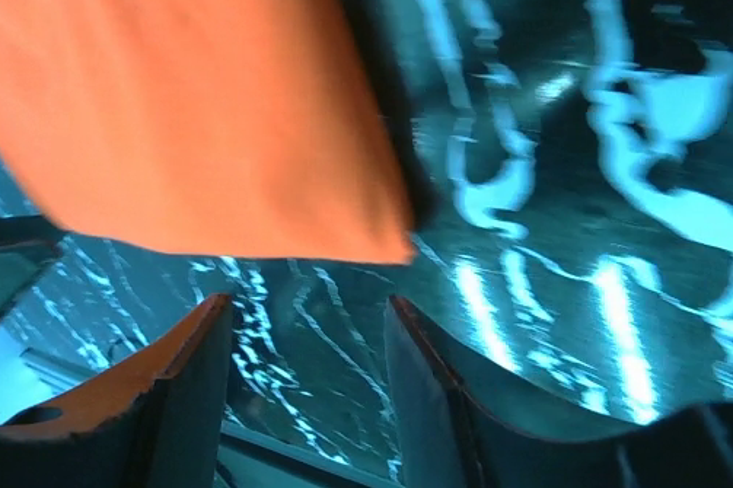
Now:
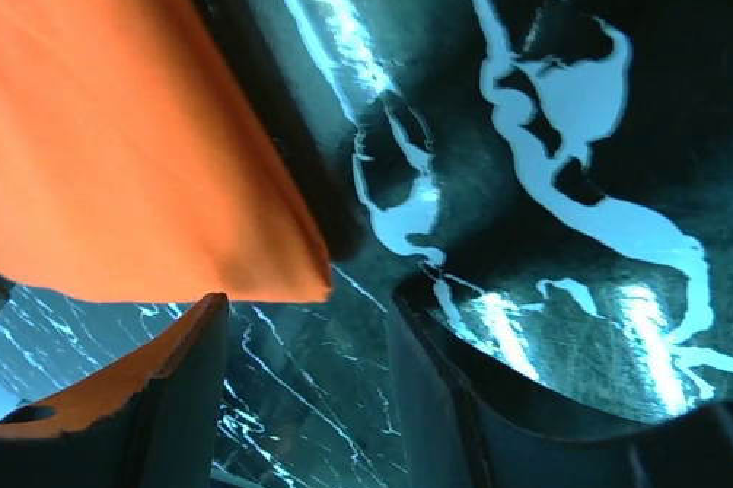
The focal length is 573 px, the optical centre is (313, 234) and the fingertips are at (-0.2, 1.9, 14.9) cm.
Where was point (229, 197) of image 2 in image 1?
[331, 166]
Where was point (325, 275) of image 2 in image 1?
[409, 241]
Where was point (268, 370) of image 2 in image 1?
[316, 328]
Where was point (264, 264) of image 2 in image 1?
[357, 227]
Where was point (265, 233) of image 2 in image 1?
[361, 200]
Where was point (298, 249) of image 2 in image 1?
[390, 216]
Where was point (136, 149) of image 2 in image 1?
[251, 115]
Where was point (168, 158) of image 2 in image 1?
[283, 126]
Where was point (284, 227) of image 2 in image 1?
[381, 196]
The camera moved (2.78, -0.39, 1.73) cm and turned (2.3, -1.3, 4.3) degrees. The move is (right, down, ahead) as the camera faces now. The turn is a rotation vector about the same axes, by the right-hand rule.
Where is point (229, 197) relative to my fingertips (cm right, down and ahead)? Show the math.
In image 1: (331, 166)
Lens distortion: small
Without the rotation = (331, 166) rotated by (-2.3, 1.3, -4.3) degrees = (340, 188)
Shift in x = 340 − 229 = 111 px
Pixels from centre = 340 − 313 = 27 px
Depth = (focal length × move right − pixels from centre × move ahead) ÷ shift = (573 × 2.78 − 27 × 1.73) ÷ 111 = (1592.94 − 46.71) ÷ 111 = 1546.23 ÷ 111 = 13.9 cm
Right of the camera = (x − centre x) × depth ÷ focal length = (229 − 313) × 13.9 ÷ 573 = -2.0 cm
Down from the camera = (y − centre y) × depth ÷ focal length = (197 − 234) × 13.9 ÷ 573 = -0.9 cm
Offset = (right, down, depth) − fingertips = (-2.0, -0.9, 13.9) − (-0.2, 1.9, 14.9) = (-1.8, -2.8, -1.0) cm
Is that point where the fingertips would close? no
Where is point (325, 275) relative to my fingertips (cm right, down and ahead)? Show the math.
In image 1: (409, 241)
Lens distortion: small
Without the rotation = (409, 241) rotated by (-2.3, 1.3, -4.3) degrees = (424, 256)
Shift in x = 424 − 325 = 99 px
Pixels from centre = 424 − 313 = 111 px
Depth = (focal length × move right − pixels from centre × move ahead) ÷ shift = (573 × 2.78 − 111 × 1.73) ÷ 99 = (1592.94 − 192.03) ÷ 99 = 1400.91 ÷ 99 = 14.2 cm
Right of the camera = (x − centre x) × depth ÷ focal length = (325 − 313) × 14.2 ÷ 573 = 0.3 cm
Down from the camera = (y − centre y) × depth ÷ focal length = (275 − 234) × 14.2 ÷ 573 = 1.0 cm
Offset = (right, down, depth) − fingertips = (0.3, 1.0, 14.2) − (-0.2, 1.9, 14.9) = (0.5, -0.9, -0.7) cm
Is that point where the fingertips would close? maybe
